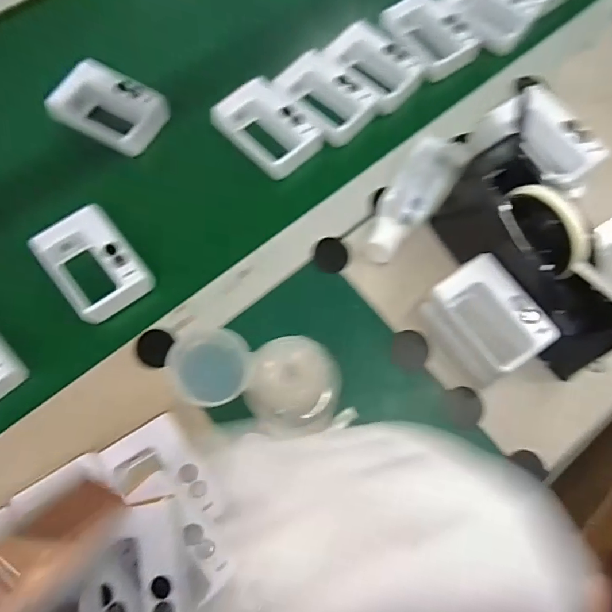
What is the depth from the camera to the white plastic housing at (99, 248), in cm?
41.6
